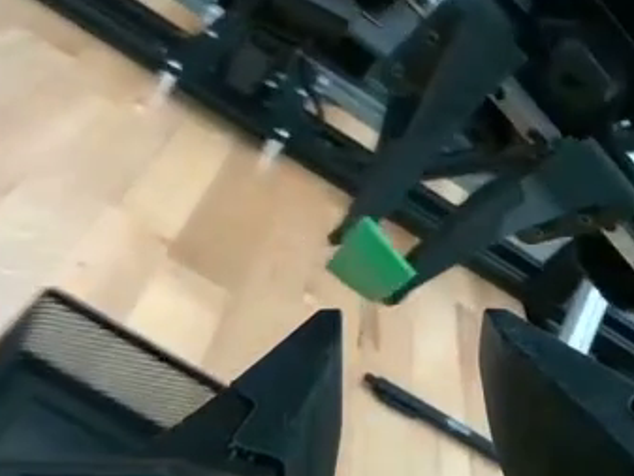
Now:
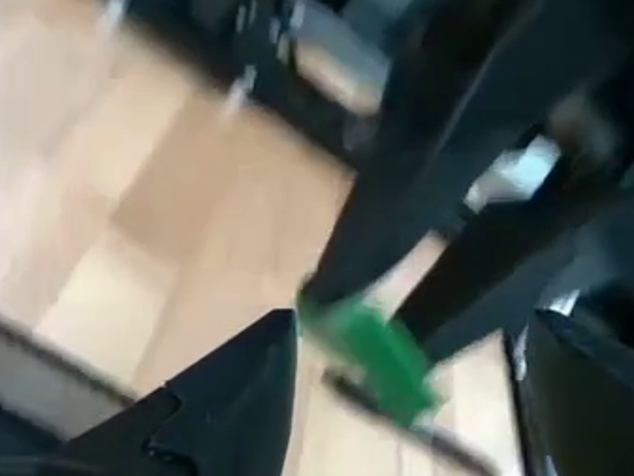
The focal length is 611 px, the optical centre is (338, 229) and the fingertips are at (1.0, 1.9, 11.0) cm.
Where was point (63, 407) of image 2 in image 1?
[144, 387]
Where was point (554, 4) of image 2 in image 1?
[475, 31]
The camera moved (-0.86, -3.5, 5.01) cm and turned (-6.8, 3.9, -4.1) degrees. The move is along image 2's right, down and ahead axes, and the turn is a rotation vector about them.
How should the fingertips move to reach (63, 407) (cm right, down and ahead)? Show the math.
In image 1: (144, 387)
Lens distortion: small
Without the rotation = (144, 387) rotated by (6.8, -3.9, 4.1) degrees = (94, 299)
Shift in y = 299 - 407 = -108 px
Pixels from centre = 299 - 229 = 70 px
Depth = (focal length * move down - pixels from centre * move ahead) / shift = (611 * (-3.5) - 70 * 5.01) / (-108) = (-2138.5 - 350.7) / (-108) = -2489.2 / (-108) = 23.0 cm
Right of the camera = (x - centre x) * depth / focal length = (63 - 338) * 23.0 / 611 = -10.4 cm
Down from the camera = (y - centre y) * depth / focal length = (407 - 229) * 23.0 / 611 = 6.7 cm
From the fingertips = (right, down, depth) - fingertips = (-10.4, 6.7, 23.0) - (1.0, 1.9, 11.0) = (-11.4, 4.8, 12.0) cm
Between the fingers? no
